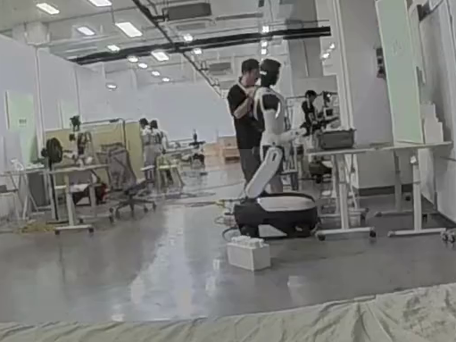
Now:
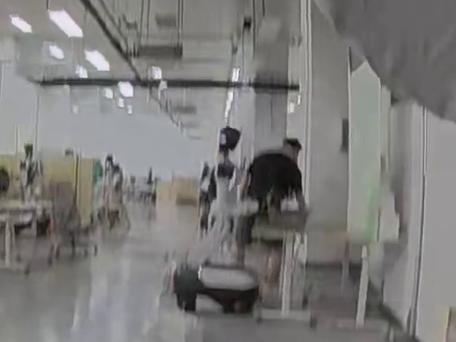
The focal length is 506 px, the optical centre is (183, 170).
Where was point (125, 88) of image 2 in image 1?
[159, 54]
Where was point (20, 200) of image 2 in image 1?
[74, 168]
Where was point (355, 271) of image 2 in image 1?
[407, 191]
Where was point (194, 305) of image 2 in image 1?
[258, 233]
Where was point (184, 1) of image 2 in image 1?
out of view
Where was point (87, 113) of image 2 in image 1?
[124, 88]
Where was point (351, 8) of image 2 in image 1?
out of view
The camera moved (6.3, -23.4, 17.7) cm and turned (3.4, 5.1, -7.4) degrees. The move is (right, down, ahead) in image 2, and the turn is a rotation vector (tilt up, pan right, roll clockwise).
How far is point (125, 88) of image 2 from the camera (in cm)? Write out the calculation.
Same point in image 1: (159, 54)
Lens distortion: small
Corrected for the turn = (159, 54) rotated by (-3.4, -5.1, 7.4) degrees = (127, 79)
Disparity in y = 79 - 88 = -9 px, too small to triangulate
Depth ≈ 806.3 cm
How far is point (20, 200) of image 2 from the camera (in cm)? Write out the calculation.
Same point in image 1: (74, 168)
Lens distortion: too large to triangulate
Depth ≈ 647.6 cm
